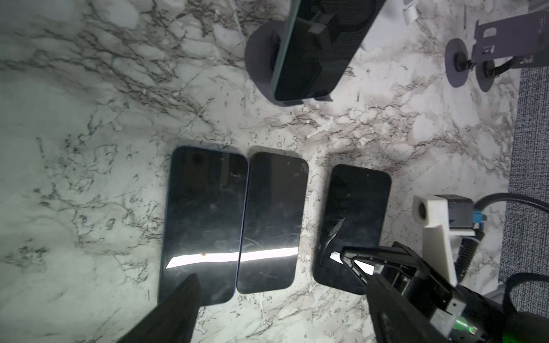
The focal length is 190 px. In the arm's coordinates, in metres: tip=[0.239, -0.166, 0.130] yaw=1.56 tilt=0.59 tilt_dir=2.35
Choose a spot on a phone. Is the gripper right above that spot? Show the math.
Phone: pixel (359, 189)
Where the gripper would land: (232, 223)
Offset right in the image ≈ 0.170 m
Offset up in the image ≈ 0.024 m
Image right, in the arm's axes = (cos(yaw), sin(yaw)) = (cos(1.56), sin(1.56)) = (0.011, 1.000)
Image up, in the arm's axes = (-sin(yaw), cos(yaw)) = (-1.000, 0.011)
Move = offset right * image right + offset up * image up = 0.170 * (0.011, 1.000) + 0.024 * (-1.000, 0.011) = (-0.022, 0.170) m
Target = tip + move = (0.239, -0.166) + (-0.022, 0.170) = (0.217, 0.004) m
Distance to move = sqrt((-0.022)^2 + 0.170^2) = 0.171 m
Lined up (within 0.02 m)? 0.171 >= 0.02, so no
